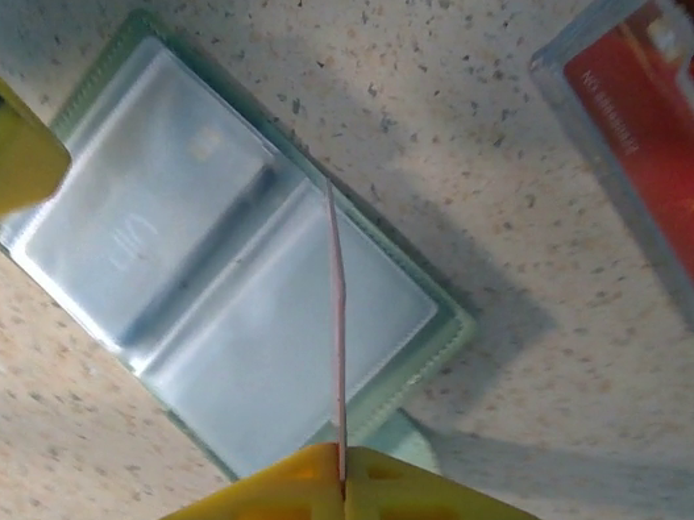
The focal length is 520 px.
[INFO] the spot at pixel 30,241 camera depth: 19 centimetres
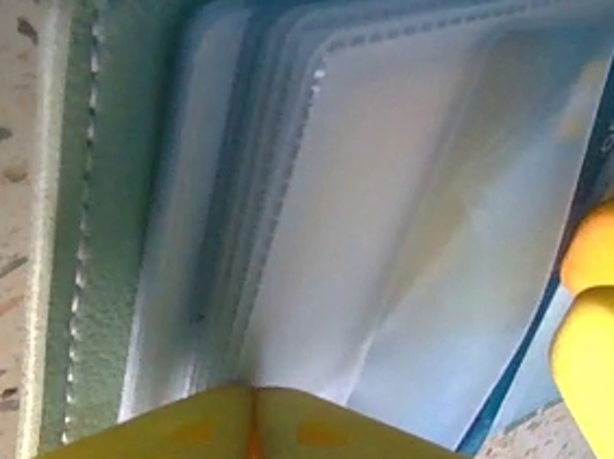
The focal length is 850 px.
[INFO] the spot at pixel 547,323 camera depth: 14 centimetres
